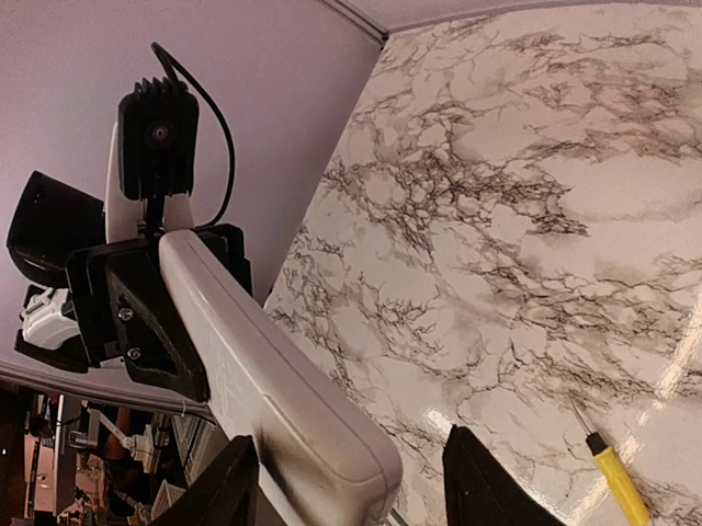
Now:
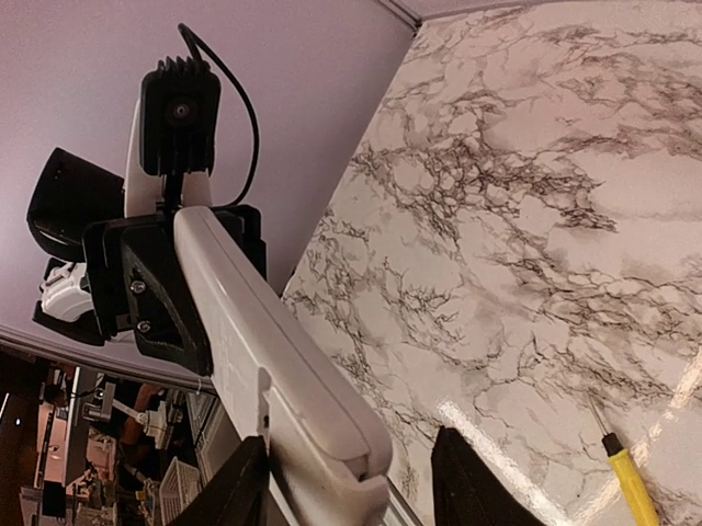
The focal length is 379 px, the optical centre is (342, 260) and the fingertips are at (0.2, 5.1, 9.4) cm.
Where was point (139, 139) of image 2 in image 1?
[119, 163]
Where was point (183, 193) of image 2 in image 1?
[165, 216]
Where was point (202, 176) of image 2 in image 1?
[183, 198]
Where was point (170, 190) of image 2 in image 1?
[151, 213]
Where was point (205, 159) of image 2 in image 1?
[186, 181]
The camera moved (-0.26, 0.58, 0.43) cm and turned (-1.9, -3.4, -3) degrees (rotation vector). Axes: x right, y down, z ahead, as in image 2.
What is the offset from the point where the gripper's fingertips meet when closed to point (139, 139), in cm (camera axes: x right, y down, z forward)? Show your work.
Match in image 1: (119, 163)
Lens distortion: too large to triangulate
Depth ≈ 15.8 cm
Right of the camera ≈ -9.8 cm
Down from the camera ≈ -5.8 cm
Offset = (right, down, depth) − fingertips = (-9.8, -5.8, 15.8) − (0.2, 5.1, 9.4) = (-10.0, -10.9, 6.4) cm
If I closed now, would that point be between the fingertips? no
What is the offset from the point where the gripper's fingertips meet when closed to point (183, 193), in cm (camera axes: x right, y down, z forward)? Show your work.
Match in image 1: (165, 216)
Lens distortion: too large to triangulate
Depth ≈ 18.4 cm
Right of the camera ≈ -8.3 cm
Down from the camera ≈ -3.5 cm
Offset = (right, down, depth) − fingertips = (-8.3, -3.5, 18.4) − (0.2, 5.1, 9.4) = (-8.5, -8.6, 9.0) cm
If I closed now, would that point be between the fingertips? no
